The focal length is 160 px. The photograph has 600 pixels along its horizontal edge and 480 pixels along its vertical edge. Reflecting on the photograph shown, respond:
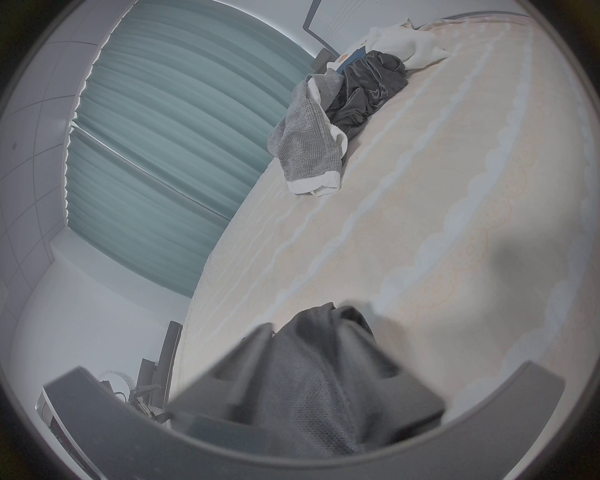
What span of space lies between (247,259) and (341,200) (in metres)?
0.265

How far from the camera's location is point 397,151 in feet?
0.463

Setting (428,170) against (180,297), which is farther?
(180,297)

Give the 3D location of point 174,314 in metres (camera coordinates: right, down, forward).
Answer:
(-1.817, 1.072, 1.871)

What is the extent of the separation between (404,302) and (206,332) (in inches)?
20.06

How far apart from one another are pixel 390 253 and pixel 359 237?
1.35 inches

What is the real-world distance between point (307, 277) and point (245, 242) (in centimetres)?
33.2

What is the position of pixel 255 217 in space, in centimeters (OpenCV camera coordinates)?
(-14.0, -7.6, 50.9)

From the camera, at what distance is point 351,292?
0.378 feet

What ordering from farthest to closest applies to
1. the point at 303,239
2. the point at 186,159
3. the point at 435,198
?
1. the point at 186,159
2. the point at 303,239
3. the point at 435,198

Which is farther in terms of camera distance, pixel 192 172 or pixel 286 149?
pixel 192 172

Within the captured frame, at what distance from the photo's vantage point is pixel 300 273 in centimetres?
17.7

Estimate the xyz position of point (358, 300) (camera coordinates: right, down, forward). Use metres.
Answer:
(0.042, 0.042, 0.107)

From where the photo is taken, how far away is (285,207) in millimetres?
318

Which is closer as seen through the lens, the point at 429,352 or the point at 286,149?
the point at 429,352

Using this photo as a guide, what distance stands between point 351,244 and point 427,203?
0.227ft

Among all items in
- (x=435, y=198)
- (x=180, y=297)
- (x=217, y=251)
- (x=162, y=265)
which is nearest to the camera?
(x=435, y=198)

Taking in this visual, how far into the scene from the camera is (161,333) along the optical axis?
1.555m

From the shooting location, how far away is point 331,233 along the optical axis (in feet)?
0.552

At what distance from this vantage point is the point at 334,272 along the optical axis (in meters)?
0.139

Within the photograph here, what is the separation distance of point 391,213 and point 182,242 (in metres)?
2.107

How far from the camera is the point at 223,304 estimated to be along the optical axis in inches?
14.21

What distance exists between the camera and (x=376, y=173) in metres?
0.153
